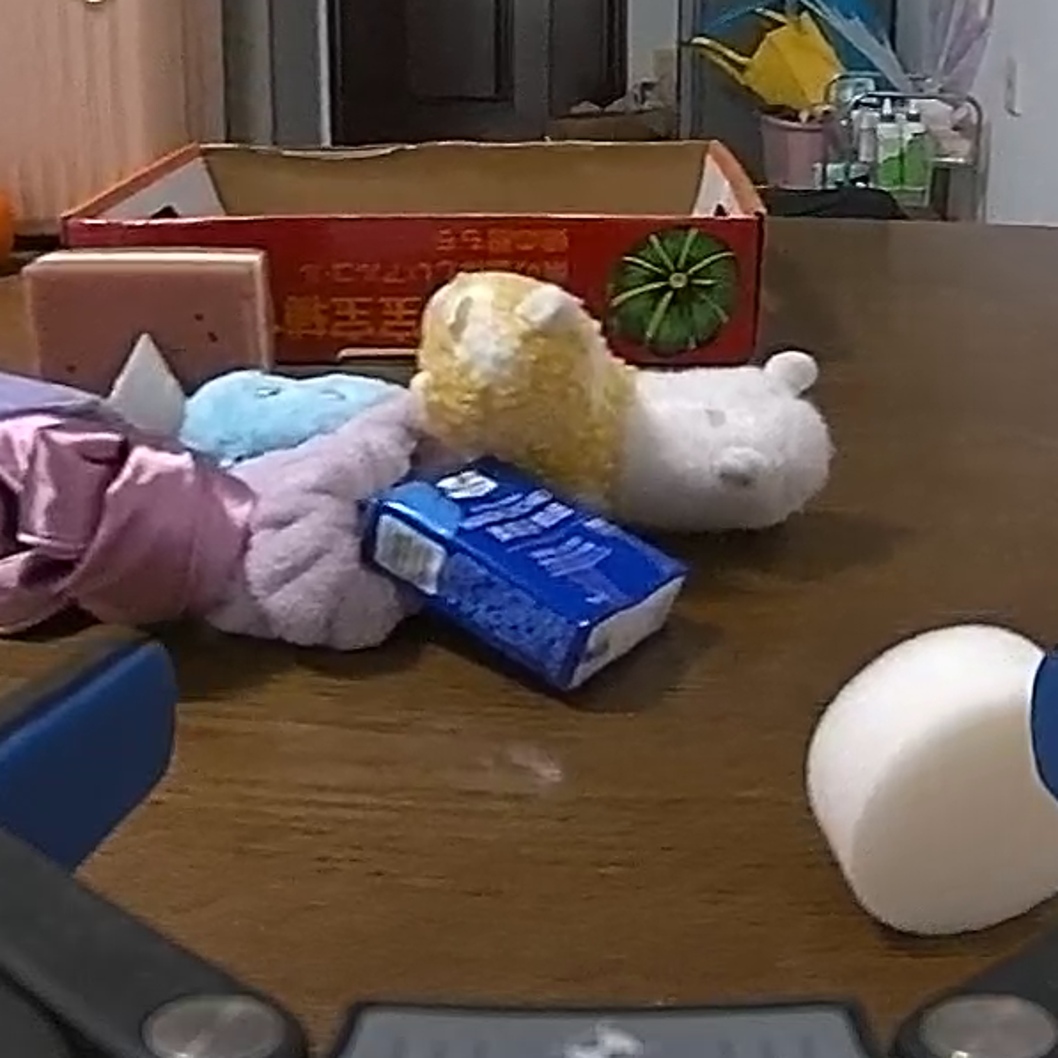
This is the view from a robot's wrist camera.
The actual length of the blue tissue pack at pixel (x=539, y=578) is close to 7.8 centimetres.
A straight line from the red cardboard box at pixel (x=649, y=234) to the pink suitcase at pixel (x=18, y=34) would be 46.7 centimetres long.
